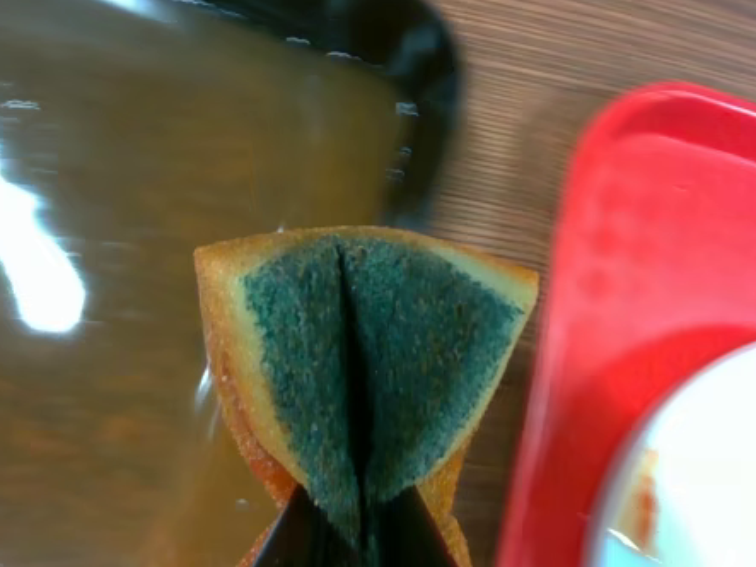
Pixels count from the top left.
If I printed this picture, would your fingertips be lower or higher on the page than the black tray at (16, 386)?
The fingertips are lower in the picture.
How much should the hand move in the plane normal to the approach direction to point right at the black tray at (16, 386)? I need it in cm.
Shift 11.0 cm to the left and 2.9 cm down.
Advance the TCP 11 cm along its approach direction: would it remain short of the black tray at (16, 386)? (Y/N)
N
